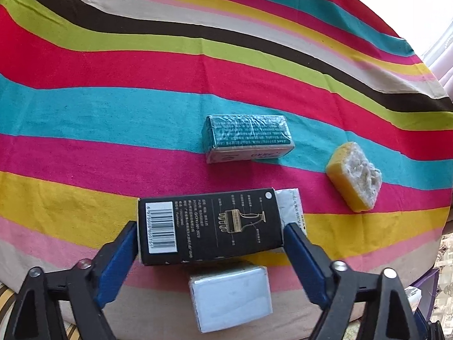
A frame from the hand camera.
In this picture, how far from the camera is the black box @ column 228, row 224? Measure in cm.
10.7 cm
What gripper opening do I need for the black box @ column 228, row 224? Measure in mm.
37 mm
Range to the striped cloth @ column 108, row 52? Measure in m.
0.190 m
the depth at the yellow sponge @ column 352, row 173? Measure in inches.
5.9 in
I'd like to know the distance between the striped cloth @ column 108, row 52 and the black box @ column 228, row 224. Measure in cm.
23.6 cm
